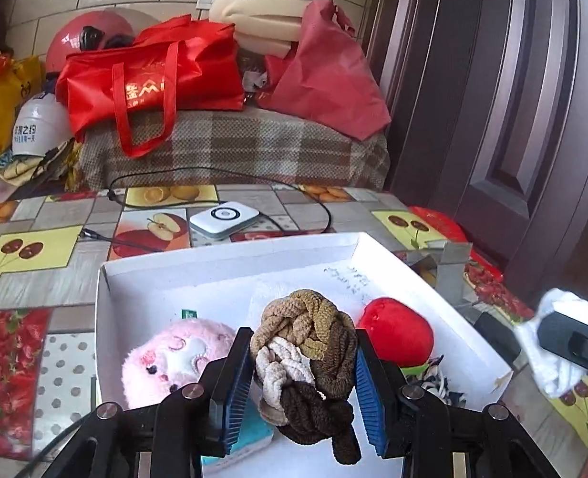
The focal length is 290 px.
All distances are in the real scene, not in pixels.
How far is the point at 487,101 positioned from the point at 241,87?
64.4 cm

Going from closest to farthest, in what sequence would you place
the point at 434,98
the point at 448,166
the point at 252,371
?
1. the point at 252,371
2. the point at 434,98
3. the point at 448,166

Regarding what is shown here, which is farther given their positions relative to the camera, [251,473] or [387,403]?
[251,473]

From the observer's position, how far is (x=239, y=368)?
87 millimetres

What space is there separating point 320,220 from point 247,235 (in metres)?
0.14

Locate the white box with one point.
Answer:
(401, 261)

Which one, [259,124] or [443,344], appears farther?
[259,124]

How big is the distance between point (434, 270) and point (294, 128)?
0.43 meters

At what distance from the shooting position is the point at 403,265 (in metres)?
0.32

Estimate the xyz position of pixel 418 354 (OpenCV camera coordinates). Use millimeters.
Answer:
(93, 84, 193)

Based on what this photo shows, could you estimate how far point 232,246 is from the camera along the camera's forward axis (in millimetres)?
280

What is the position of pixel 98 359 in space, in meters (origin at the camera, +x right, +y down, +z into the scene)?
(-0.124, 0.072, 0.143)

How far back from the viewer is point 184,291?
0.26m

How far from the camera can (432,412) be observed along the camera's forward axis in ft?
0.20

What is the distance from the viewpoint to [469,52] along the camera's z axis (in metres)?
0.61

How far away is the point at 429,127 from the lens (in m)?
0.71

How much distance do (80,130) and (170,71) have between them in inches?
8.49

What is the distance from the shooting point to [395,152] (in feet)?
2.44
